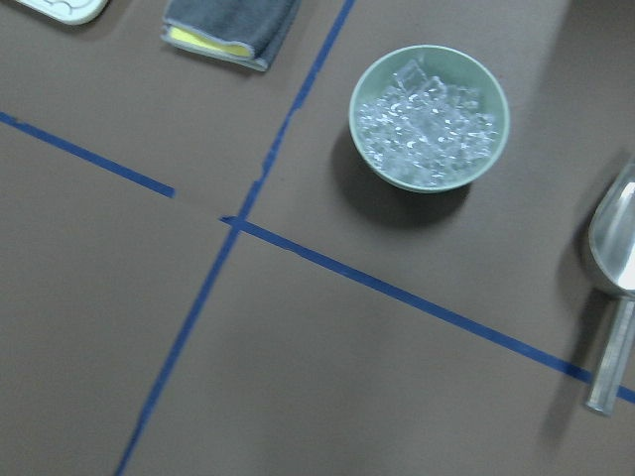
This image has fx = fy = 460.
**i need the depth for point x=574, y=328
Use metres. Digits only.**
0.403

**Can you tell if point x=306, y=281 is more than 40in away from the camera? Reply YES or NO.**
NO

